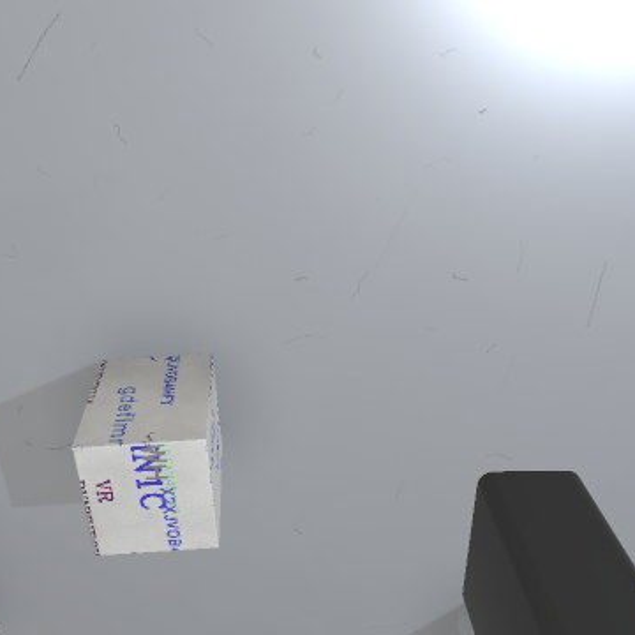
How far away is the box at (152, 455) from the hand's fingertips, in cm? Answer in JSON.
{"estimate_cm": 21.9}
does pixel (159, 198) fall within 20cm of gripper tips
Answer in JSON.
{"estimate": false}
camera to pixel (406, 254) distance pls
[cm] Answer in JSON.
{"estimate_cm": 35.6}
